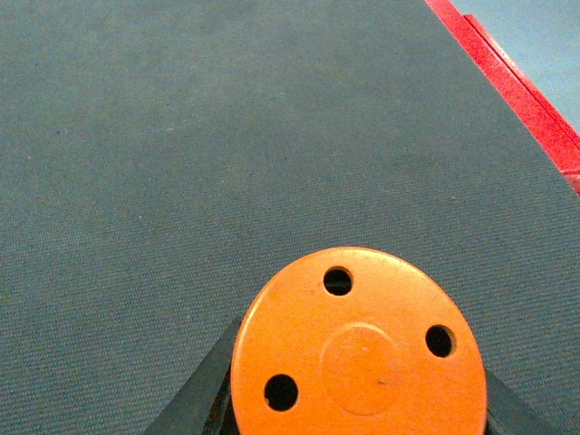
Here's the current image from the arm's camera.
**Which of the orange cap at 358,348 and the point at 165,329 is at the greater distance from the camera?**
The point at 165,329

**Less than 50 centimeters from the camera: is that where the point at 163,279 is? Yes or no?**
Yes

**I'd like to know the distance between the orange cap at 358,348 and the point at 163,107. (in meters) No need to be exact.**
Approx. 0.29 meters

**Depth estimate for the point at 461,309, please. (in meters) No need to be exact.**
Approx. 0.20 meters

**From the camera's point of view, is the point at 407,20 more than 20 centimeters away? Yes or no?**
Yes

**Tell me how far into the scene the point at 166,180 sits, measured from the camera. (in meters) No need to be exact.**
Approx. 0.26 meters

